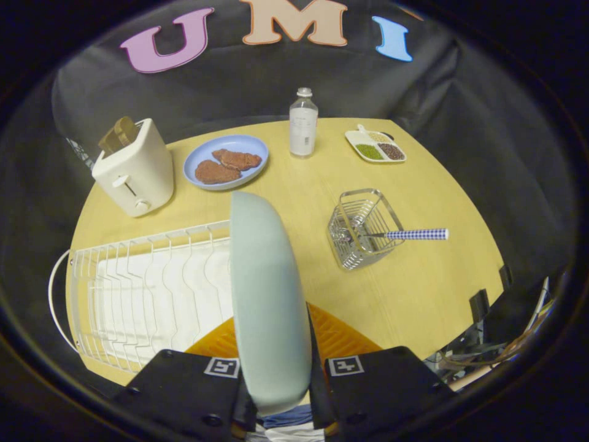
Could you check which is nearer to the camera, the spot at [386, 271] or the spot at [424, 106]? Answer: The spot at [386, 271], it seems.
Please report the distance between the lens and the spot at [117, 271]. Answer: It's about 259 millimetres away.
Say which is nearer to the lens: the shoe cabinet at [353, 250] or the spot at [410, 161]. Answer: The camera can't see the shoe cabinet from here.
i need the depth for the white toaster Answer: It's 254 millimetres away.
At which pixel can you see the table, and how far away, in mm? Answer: [428, 288], 294 millimetres
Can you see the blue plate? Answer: Yep.
